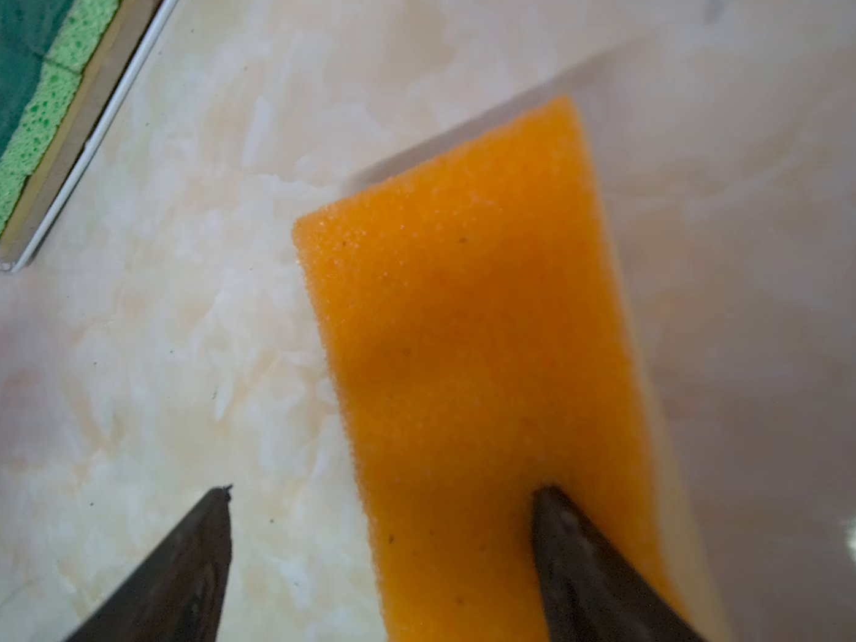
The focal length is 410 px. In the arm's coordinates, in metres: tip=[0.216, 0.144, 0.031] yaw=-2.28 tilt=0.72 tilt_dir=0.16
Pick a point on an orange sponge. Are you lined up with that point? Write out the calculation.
Orange sponge: pixel (460, 265)
Going straight down, the gripper lands at: (391, 495)
Error right in the image ≈ 0.017 m
Error up in the image ≈ 0.053 m
Image right, in the arm's axes = (cos(yaw), sin(yaw)) = (cos(-2.28), sin(-2.28)) = (-0.651, -0.759)
Image up, in the arm's axes = (-sin(yaw), cos(yaw)) = (0.759, -0.651)
Move = error right × image right + error up × image up = 0.017 × (-0.651, -0.759) + 0.053 × (0.759, -0.651) = (0.029, -0.047) m
Target = tip + move = (0.216, 0.144) + (0.029, -0.047) = (0.245, 0.097) m
Length of the move = √(0.029² + (-0.047)²) = 0.055 m
Lined up (within 0.02 m)? 0.055 ≥ 0.02, so no
